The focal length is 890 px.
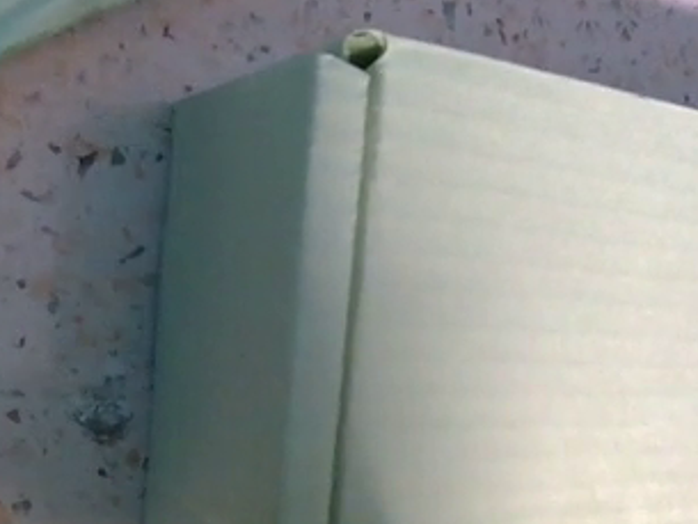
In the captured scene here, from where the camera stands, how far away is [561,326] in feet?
0.334

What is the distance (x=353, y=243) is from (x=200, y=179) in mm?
29

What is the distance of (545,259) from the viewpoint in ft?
0.328

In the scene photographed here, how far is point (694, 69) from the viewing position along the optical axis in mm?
176

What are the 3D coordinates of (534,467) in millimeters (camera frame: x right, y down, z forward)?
(20, 23, 101)

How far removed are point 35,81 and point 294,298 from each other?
0.156 feet

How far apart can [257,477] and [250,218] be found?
0.027m

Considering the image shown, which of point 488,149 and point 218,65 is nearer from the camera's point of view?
point 488,149

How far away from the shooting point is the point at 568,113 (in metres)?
0.101

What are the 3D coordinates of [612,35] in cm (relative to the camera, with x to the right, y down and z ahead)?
(4.6, -4.0, 16.3)

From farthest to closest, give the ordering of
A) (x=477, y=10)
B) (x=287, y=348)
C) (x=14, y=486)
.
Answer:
(x=477, y=10) → (x=14, y=486) → (x=287, y=348)

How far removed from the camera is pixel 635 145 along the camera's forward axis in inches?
4.21

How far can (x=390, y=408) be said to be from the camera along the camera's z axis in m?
0.090

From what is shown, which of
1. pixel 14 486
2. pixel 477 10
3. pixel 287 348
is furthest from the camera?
pixel 477 10

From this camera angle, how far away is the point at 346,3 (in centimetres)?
13.2

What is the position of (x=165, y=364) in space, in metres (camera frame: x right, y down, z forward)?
(-0.024, 0.013, 0.113)

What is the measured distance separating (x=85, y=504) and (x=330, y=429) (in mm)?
44

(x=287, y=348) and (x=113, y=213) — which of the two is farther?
(x=113, y=213)

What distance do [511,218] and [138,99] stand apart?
5.1cm

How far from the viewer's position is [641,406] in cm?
11.0

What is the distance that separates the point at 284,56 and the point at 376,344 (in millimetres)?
54

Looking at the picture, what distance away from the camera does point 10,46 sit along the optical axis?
0.304 ft
